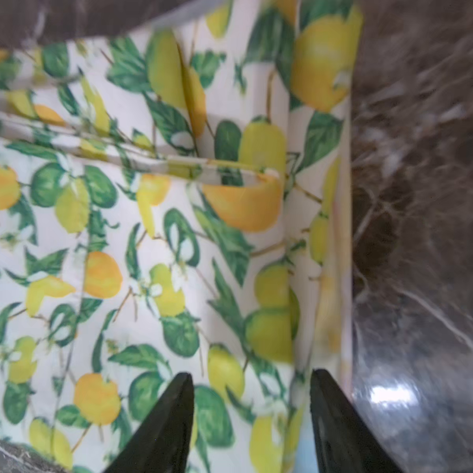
planar gripper move to the folded lemon-print skirt at <79, 245>: Left: 8.1 cm; up: 2.9 cm
the folded lemon-print skirt at <79, 245> along-axis offset from the jaw tips: 4.5 cm
